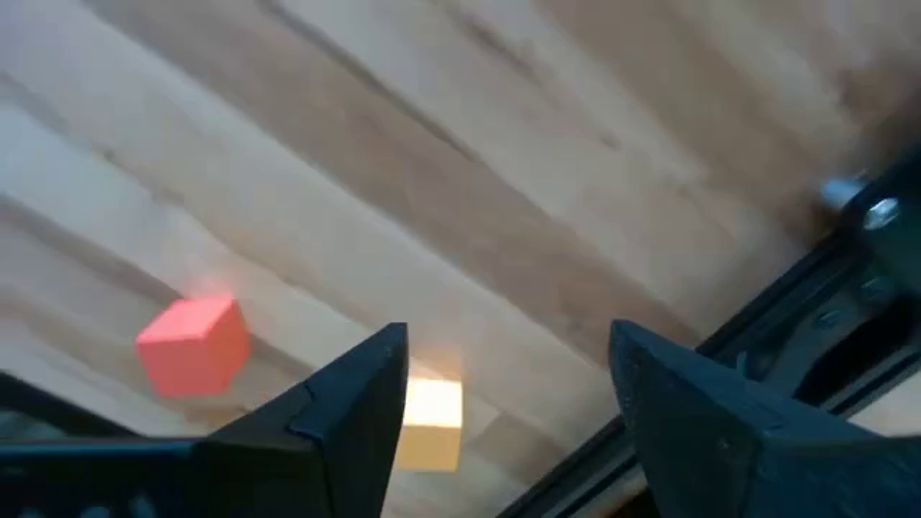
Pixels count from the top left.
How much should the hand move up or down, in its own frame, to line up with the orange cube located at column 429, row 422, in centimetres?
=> The up/down move of the end effector in its own frame that lines it up with the orange cube located at column 429, row 422 is 8.7 centimetres down.
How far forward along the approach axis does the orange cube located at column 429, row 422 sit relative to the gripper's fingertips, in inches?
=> 3.0 inches more.
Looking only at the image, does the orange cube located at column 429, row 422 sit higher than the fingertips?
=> No.
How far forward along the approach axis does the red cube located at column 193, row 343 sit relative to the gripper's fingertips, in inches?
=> 2.7 inches more.
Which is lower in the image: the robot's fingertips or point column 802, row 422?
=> In the image, point column 802, row 422 appears lower than the robot's fingertips.
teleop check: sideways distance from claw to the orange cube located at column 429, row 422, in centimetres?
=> 2.9 centimetres to the left to line up with the orange cube located at column 429, row 422.
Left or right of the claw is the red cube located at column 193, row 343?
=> The answer is left.
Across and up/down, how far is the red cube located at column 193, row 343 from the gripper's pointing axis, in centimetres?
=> To line the gripper up with the red cube located at column 193, row 343 in its own frame, it should move 12.3 centimetres to the left and 4.2 centimetres down.
